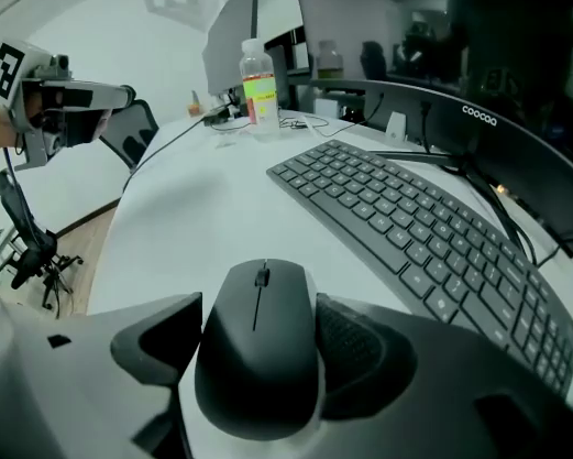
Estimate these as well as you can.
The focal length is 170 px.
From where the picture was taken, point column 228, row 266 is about 13.2 centimetres away.
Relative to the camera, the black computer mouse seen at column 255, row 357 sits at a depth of 7.5 centimetres.
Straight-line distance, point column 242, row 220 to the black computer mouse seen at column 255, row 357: 12.4 centimetres.
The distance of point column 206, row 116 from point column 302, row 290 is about 48.7 centimetres.
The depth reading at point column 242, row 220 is 16.8 centimetres.
